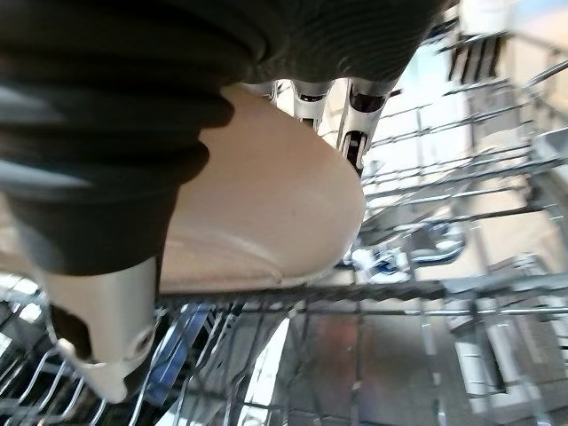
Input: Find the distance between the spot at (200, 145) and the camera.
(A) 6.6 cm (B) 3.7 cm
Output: A
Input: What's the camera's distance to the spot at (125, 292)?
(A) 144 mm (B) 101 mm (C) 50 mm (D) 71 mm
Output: D
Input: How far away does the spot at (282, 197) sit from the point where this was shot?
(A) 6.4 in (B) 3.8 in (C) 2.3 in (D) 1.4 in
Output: B
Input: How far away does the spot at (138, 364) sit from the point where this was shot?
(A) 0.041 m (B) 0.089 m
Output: B
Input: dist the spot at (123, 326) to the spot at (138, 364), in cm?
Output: 2.1 cm.
